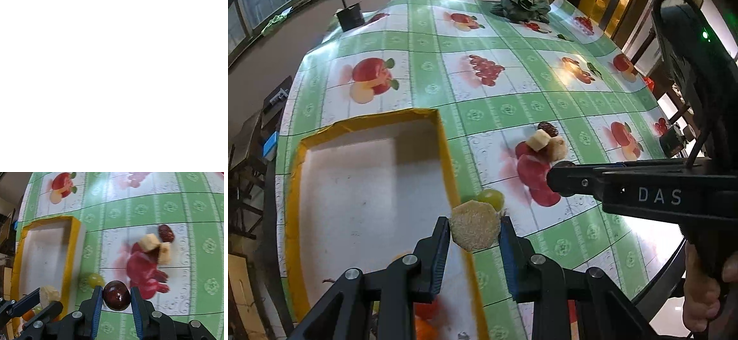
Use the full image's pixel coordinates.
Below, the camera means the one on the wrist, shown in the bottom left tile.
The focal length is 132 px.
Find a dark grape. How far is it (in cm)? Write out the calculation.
Pixel: (117, 295)
Edges: (104, 302), (128, 290)
Size in pixels = sqrt((128 - 104)^2 + (302 - 290)^2) = 27 px
Actual size: about 2.3 cm
Depth = focal length * actual size / size in pixels = 132 * 2.3 / 27 = 11.2 cm
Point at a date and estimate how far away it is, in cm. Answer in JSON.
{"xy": [165, 233], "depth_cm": 16.9}
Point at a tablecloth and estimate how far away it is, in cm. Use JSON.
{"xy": [187, 209], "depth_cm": 17.9}
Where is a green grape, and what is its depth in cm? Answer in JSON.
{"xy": [94, 278], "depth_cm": 19.3}
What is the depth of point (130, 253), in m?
0.200
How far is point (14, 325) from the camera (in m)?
0.230
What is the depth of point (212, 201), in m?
0.163
